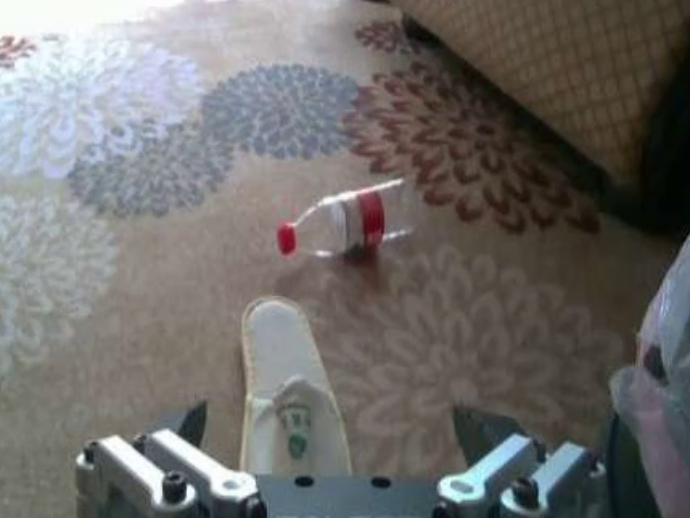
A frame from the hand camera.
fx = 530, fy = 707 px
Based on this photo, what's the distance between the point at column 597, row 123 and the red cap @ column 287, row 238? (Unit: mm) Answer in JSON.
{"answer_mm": 493}
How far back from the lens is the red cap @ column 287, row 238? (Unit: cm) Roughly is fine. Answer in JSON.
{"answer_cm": 70}
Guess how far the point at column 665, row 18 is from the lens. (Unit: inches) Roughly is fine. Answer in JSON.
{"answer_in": 29}
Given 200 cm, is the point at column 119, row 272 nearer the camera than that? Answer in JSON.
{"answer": true}
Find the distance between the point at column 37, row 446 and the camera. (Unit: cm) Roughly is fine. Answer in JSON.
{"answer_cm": 51}
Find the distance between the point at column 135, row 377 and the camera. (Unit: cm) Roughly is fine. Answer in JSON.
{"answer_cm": 58}
